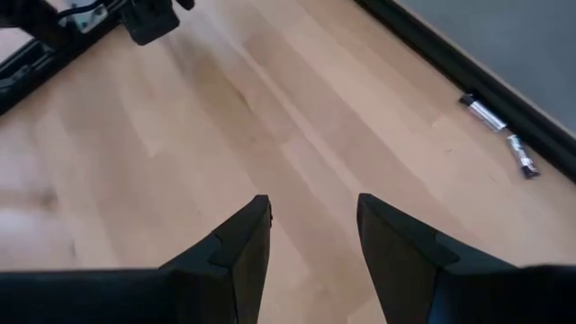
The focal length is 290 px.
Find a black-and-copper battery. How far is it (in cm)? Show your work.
Pixel: (531, 172)
Opposite edges: (512, 135), (532, 176)
Apparent size = √((532 − 512)² + (176 − 135)²) = 46 px
Physical size ≈ 4.2 cm
Depth = focal length × physical size ÷ apparent size = 290 × 4.2 ÷ 46 = 26.5 cm
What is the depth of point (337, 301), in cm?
28.3
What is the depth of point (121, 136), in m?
0.407
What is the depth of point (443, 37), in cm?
32.2
